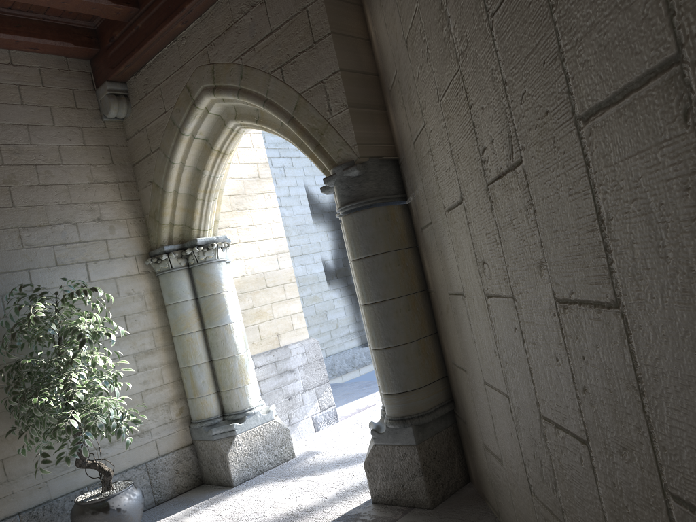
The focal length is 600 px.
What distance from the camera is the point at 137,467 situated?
406cm

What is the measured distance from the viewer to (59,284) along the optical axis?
3.91 metres

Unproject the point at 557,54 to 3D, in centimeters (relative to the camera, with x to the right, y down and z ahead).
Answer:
(38, -43, 110)

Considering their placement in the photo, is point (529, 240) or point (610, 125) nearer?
point (610, 125)

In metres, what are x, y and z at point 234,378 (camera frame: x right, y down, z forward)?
(-0.81, 0.64, 4.30)

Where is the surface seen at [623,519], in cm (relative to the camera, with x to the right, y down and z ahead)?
(59, 50, 129)

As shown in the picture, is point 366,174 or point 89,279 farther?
point 89,279

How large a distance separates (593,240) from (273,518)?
274cm

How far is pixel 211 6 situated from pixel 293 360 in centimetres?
281

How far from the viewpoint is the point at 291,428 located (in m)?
5.01

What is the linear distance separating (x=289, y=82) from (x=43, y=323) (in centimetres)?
185

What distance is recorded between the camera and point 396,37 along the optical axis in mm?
2479

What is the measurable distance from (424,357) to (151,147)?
2.49m

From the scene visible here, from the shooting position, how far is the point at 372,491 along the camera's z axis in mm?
3216

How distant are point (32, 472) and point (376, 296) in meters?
2.38

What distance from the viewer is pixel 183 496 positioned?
165 inches

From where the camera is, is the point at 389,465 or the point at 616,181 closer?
the point at 616,181

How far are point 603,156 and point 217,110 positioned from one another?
320 cm

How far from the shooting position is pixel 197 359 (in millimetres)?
4297

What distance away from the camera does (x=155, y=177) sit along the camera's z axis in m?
4.22

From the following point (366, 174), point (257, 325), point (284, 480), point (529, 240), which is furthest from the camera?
point (257, 325)

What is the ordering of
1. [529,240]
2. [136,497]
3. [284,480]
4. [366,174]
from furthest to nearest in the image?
[284,480] → [136,497] → [366,174] → [529,240]

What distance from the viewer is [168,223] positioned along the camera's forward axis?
14.0ft
